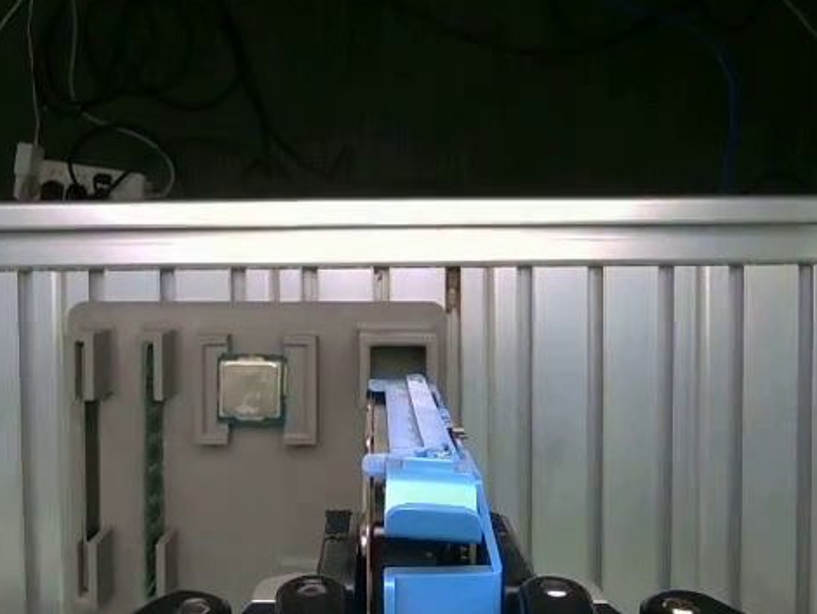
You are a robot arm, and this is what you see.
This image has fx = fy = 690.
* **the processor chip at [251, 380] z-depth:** 363 mm
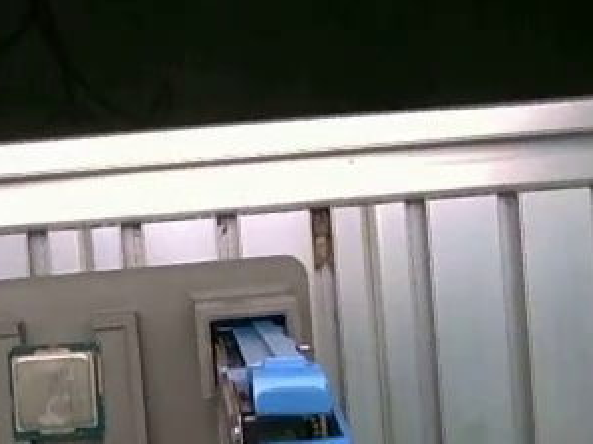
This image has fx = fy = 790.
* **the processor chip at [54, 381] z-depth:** 309 mm
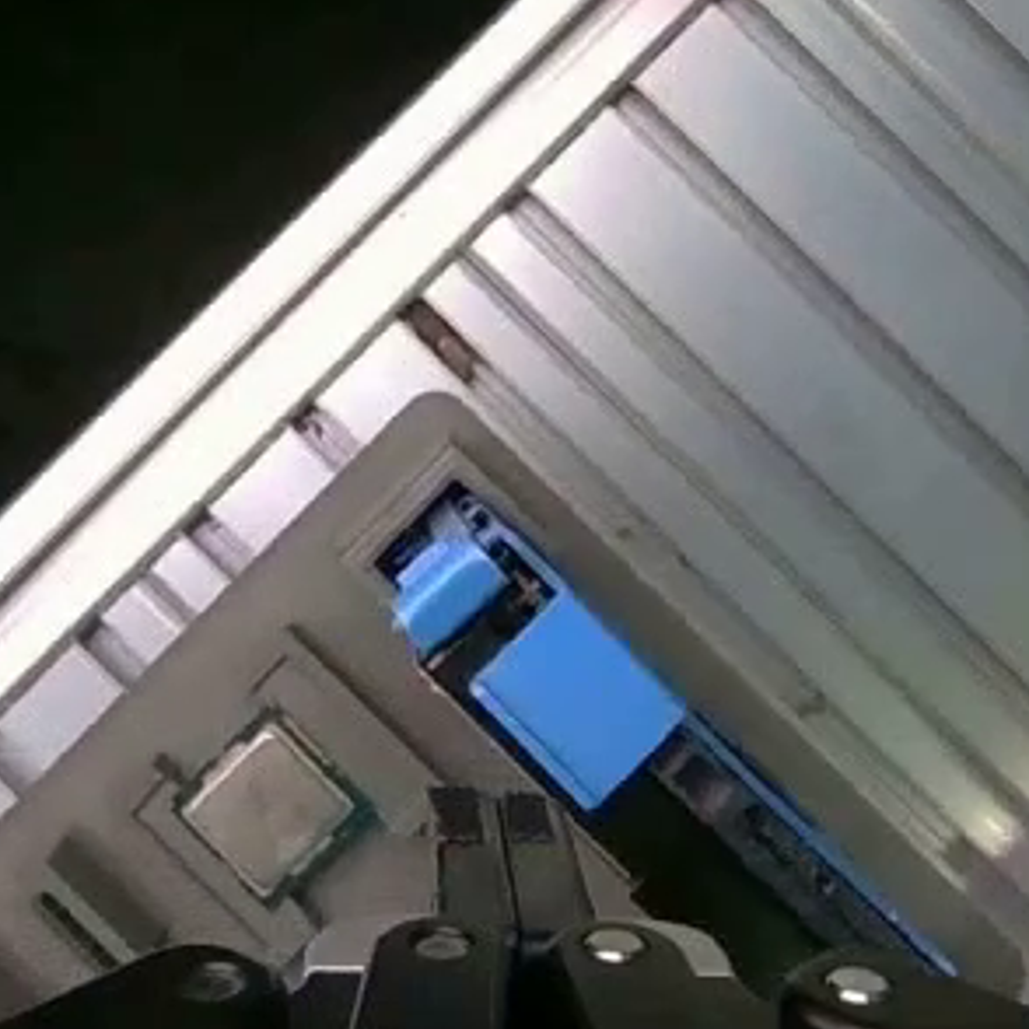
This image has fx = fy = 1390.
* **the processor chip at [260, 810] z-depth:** 339 mm
